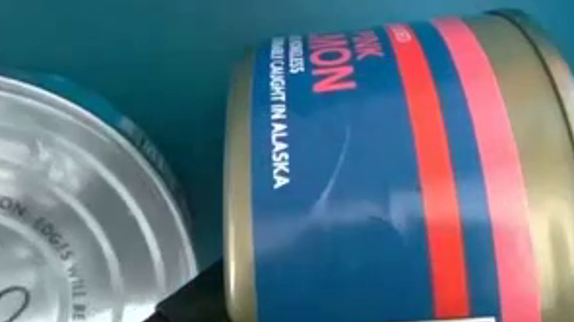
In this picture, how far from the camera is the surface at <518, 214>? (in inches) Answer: Around 2.9 inches.
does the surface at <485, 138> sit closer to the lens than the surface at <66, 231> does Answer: yep
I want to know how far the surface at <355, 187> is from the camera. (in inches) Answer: 3.0 inches, roughly.
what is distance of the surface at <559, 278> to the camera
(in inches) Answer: That's 2.8 inches.
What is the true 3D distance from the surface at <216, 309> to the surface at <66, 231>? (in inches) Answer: Somewhere around 2.5 inches.
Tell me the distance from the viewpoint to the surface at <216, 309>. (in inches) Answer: Approximately 3.0 inches.
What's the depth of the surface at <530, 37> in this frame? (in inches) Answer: It's about 3.5 inches away.
